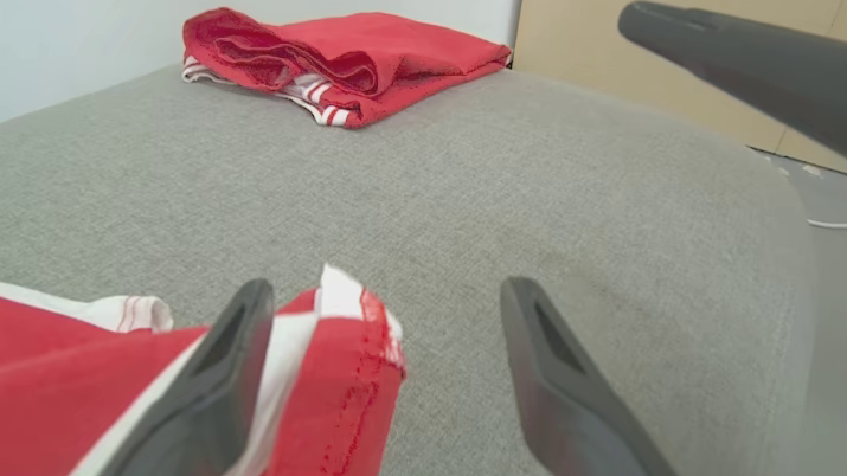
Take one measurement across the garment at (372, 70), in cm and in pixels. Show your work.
Actual size ≈ 23.0 cm
Opposite edges: (184, 65), (484, 74)
Size in the image = √((484 - 184)² + (74 - 65)²) = 300 px
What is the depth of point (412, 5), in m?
0.97
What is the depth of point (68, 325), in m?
0.20
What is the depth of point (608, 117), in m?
0.42
